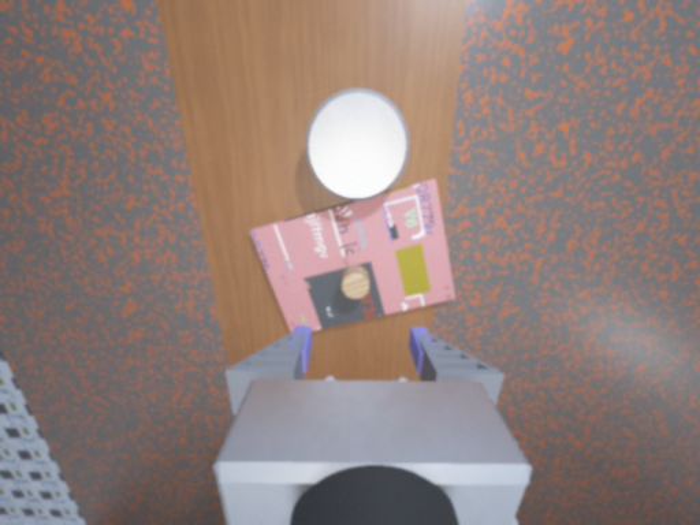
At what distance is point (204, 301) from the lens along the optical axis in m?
0.312

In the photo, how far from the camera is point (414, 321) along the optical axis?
0.315 meters

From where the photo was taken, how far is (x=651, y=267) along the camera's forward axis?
288 millimetres

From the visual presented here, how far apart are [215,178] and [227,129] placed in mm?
47

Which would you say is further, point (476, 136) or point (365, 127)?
point (476, 136)

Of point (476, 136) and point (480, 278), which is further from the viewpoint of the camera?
point (480, 278)

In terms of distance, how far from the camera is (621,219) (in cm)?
27.1

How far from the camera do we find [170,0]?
0.219 m

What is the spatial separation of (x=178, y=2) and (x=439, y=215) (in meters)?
0.278

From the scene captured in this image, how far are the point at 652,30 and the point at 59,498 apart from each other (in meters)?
2.860

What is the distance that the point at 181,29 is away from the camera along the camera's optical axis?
226mm

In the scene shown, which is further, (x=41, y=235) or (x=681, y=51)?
(x=41, y=235)

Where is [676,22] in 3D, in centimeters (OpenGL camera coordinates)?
(25.8, 19.0, -21.8)

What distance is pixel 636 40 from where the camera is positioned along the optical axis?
222 millimetres

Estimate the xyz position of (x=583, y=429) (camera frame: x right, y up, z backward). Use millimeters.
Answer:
(310, -223, -367)

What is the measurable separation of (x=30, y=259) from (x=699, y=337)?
2.458ft

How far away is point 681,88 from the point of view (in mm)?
233
